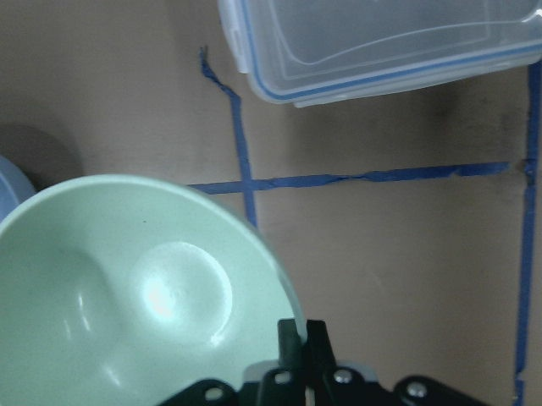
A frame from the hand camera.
How far from the camera would you say the spot at pixel (340, 87) is (cm)?
Answer: 24.5 centimetres.
Need depth of the spot at pixel (102, 130) from the camera. In cm, please.
Answer: 34.8 centimetres.
Answer this for the image: the spot at pixel (430, 336) closer to the camera than the spot at pixel (518, 92)?
Answer: No.
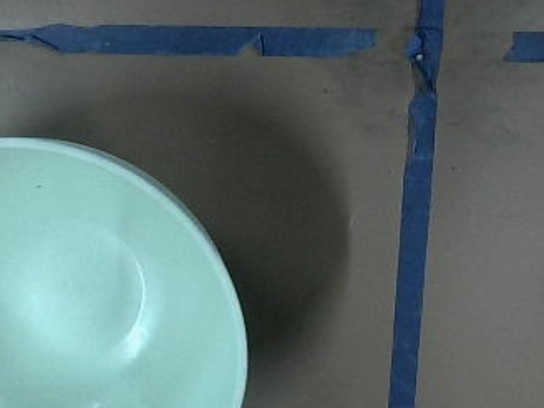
How far from the camera would you say the spot at pixel (203, 113) is (cm)?
Answer: 26.5 centimetres.
Need depth of the spot at pixel (350, 19) from the camera. In cm, please.
Answer: 25.5 centimetres.
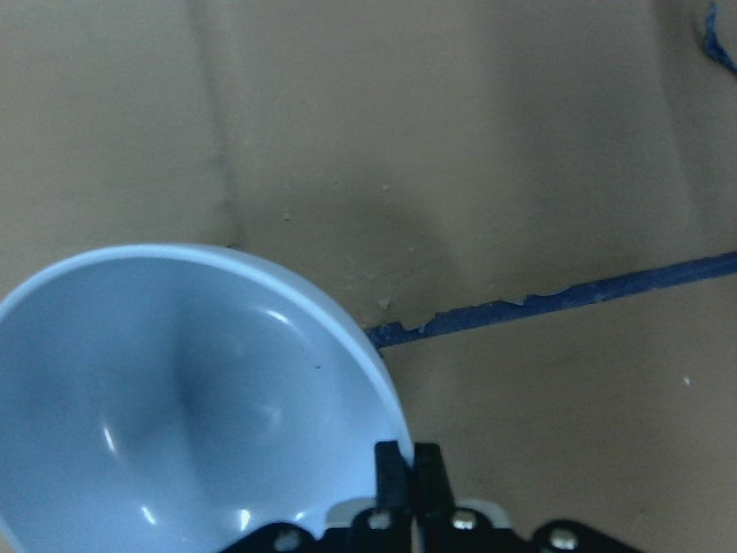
How far from the camera would you say the spot at pixel (339, 472) is (cm)?
Answer: 20.1 centimetres.
Need depth of the spot at pixel (111, 20) from the camera. In cm, please.
Answer: 22.5 centimetres.
